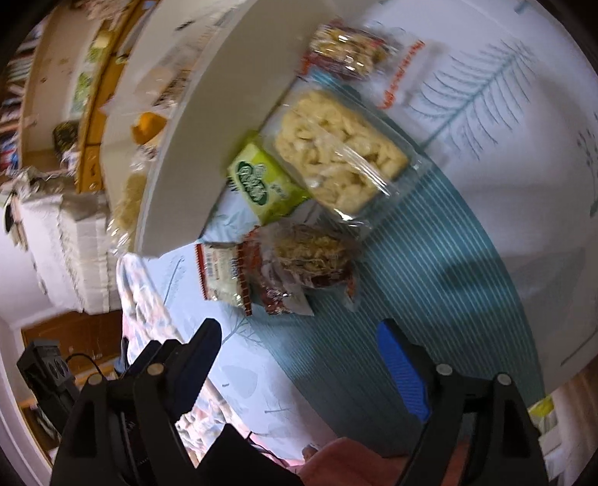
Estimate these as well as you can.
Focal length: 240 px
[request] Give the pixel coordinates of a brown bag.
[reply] <314, 258>
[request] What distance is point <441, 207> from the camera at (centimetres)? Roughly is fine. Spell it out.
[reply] twelve centimetres
